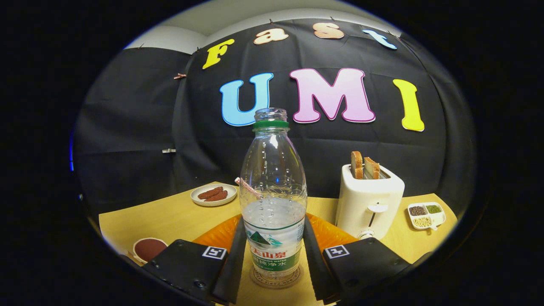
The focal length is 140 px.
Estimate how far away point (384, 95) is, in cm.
37.3
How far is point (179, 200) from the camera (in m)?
0.47
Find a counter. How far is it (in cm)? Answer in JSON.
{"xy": [170, 216], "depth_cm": 33.0}
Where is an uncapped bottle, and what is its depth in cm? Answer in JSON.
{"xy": [273, 199], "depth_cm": 10.0}
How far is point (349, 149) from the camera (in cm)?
46.7
